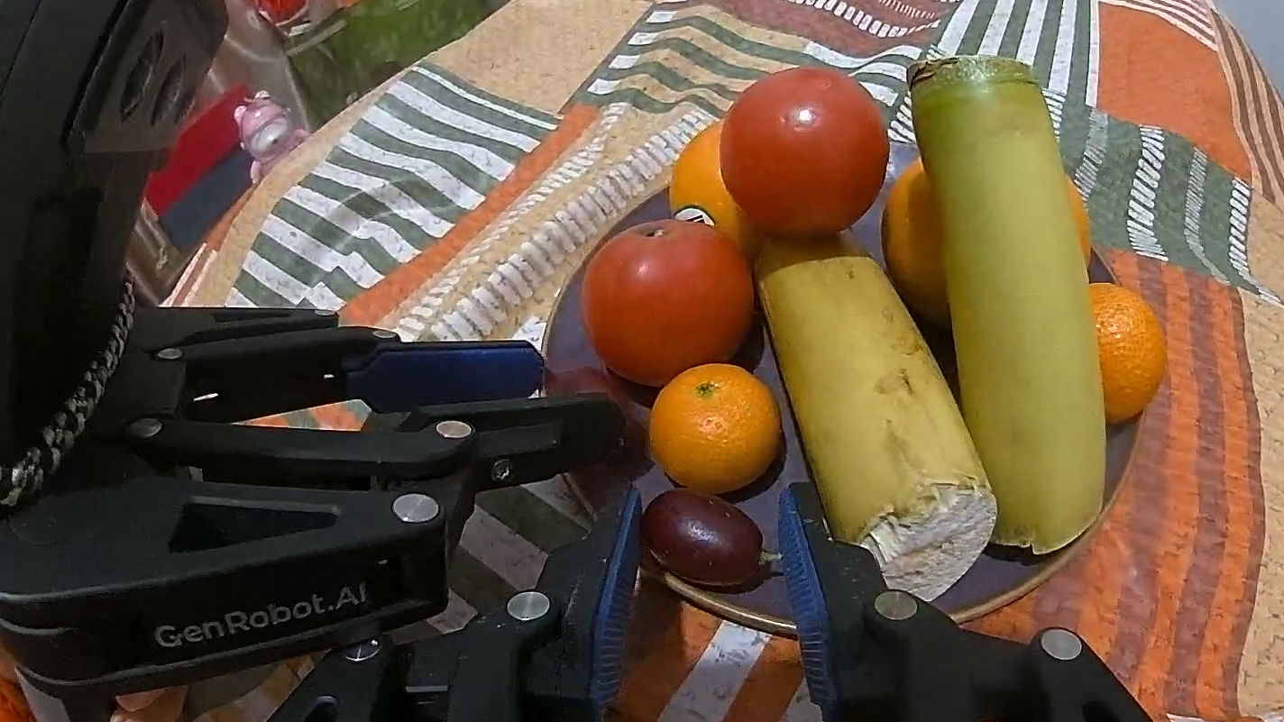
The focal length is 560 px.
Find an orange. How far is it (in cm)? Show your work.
Position in the image: (713, 422)
Opposite edges: (649, 428), (780, 428)
Size in the image = 780 − 649 = 131 px
True size ≈ 3.3 cm
Depth = focal length × true size / size in the image = 560 × 3.3 / 131 = 14.1 cm
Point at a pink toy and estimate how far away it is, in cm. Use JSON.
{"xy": [268, 132], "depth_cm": 60.7}
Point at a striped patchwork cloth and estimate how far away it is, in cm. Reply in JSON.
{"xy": [433, 234], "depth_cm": 26.0}
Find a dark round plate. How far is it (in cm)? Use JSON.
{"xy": [1004, 572], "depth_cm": 10.7}
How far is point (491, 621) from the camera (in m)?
0.072
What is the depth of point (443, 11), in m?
1.105
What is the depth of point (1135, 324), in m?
0.110
